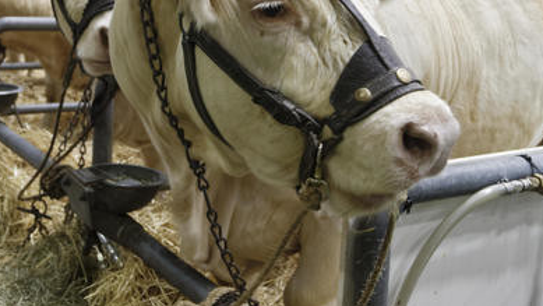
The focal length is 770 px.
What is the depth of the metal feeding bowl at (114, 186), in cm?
240.3
